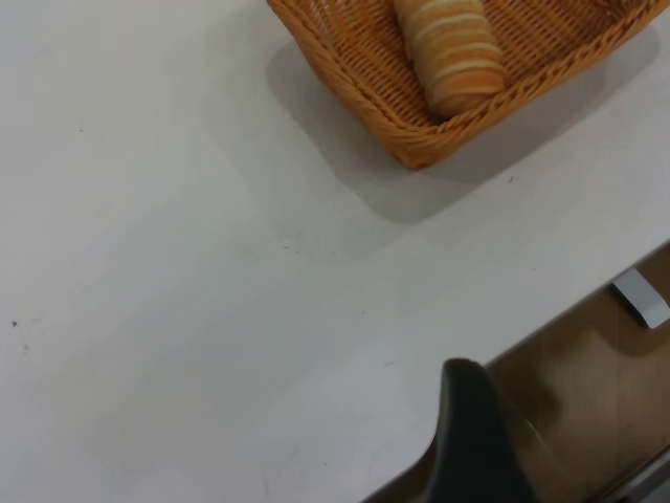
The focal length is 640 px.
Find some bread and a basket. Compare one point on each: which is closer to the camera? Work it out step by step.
Bread: at (454, 52), depth ≈ 46.5 cm
Basket: at (350, 39), depth ≈ 53.0 cm
Comparison: 46.5 < 53.0
Closer to the camera: bread
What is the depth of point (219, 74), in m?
0.53
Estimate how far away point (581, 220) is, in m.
0.47
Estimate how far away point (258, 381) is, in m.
0.41
